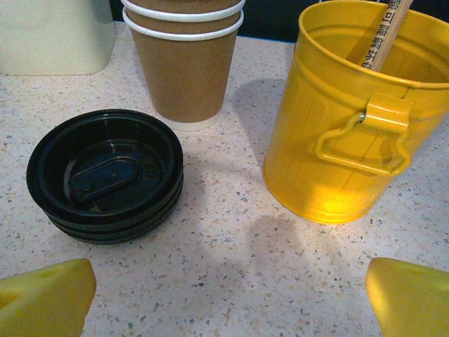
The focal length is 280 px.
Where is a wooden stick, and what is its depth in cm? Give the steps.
Position in the image: (389, 29)
Edges: (378, 29), (395, 37)
Size in pixels = sqrt((395 - 378)^2 + (37 - 29)^2) = 19 px
Physical size ≈ 1.1 cm
Distance from the camera = focal length * physical size / size in pixels = 280 * 1.1 / 19 = 16.2 cm
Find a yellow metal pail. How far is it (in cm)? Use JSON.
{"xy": [351, 133], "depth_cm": 13.3}
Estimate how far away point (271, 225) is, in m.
0.19
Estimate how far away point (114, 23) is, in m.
0.36
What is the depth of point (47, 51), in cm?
27.5
